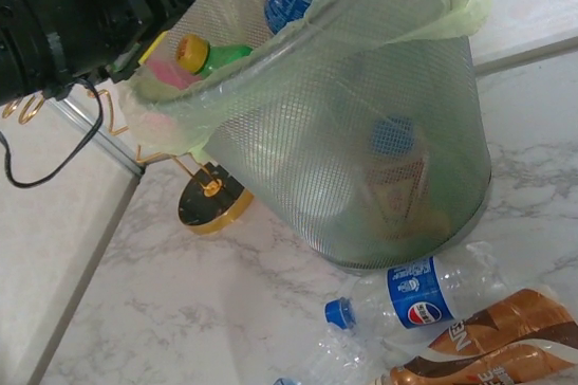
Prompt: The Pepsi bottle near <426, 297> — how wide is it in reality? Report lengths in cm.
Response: 5.4 centimetres

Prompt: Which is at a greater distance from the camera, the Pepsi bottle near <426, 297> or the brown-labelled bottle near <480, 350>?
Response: the Pepsi bottle

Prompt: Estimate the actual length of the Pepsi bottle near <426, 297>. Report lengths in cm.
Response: 14.9 centimetres

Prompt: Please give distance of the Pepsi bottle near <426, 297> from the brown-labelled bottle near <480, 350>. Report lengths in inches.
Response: 2.4 inches

